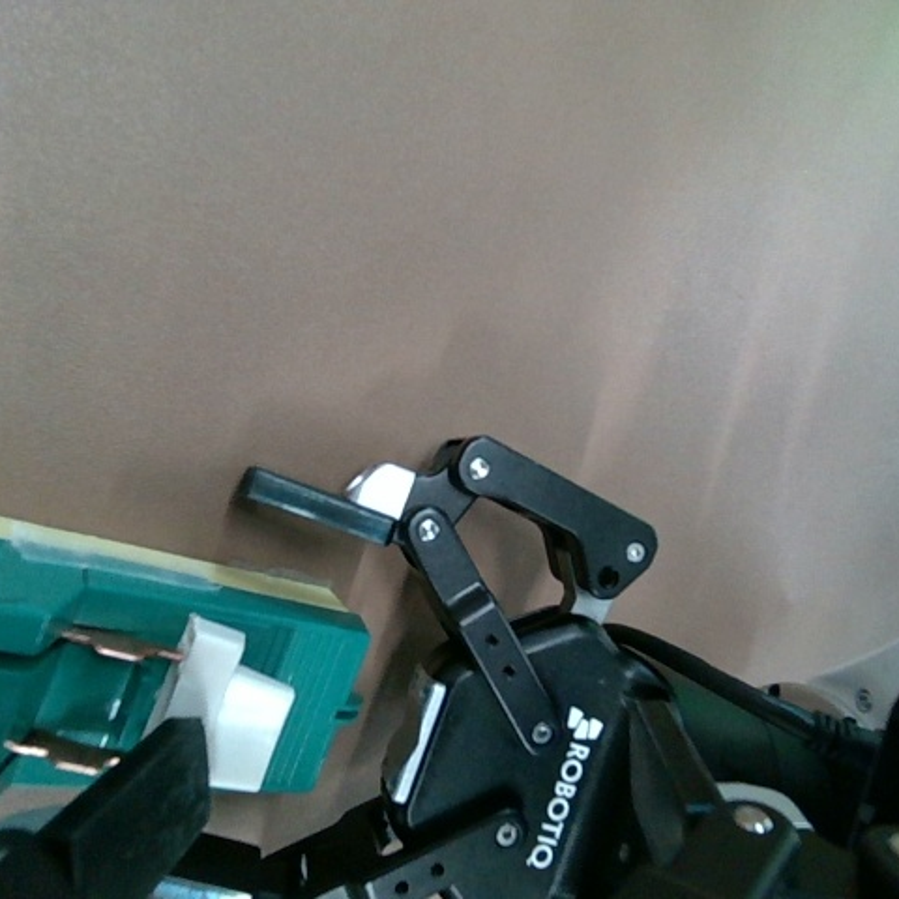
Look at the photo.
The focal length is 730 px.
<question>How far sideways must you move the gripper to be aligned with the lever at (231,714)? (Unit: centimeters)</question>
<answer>Should be 3.9 centimeters left.</answer>
